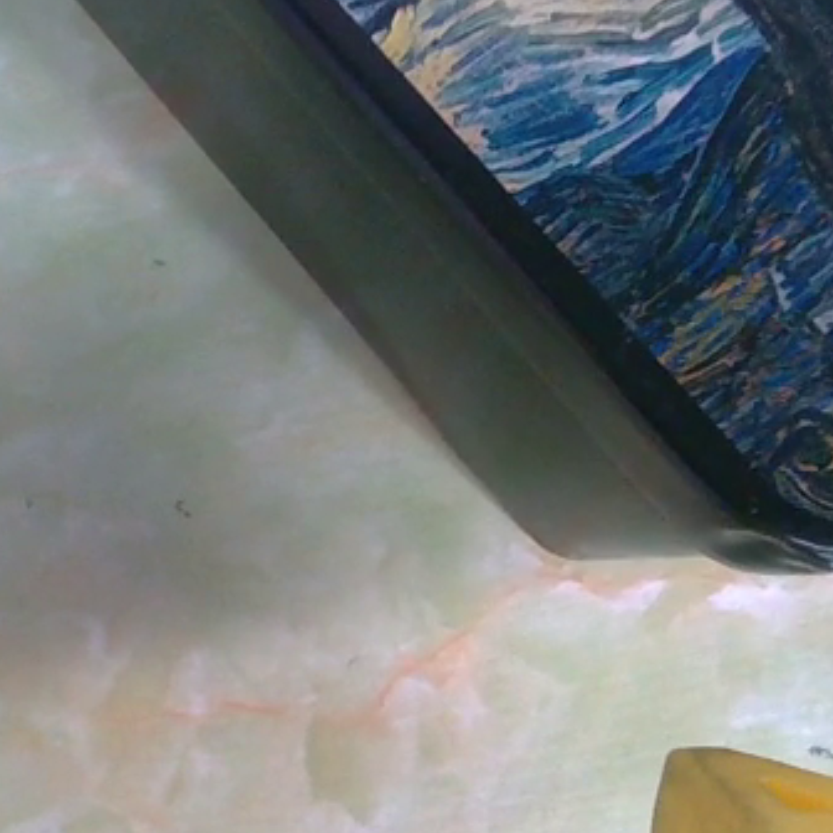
<question>How far must the jaws travel forward to reach the level of the painted box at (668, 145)?</question>
<answer>0.040 m</answer>
<question>Is the painted box sitting left or right of the fingertips?</question>
<answer>Right</answer>
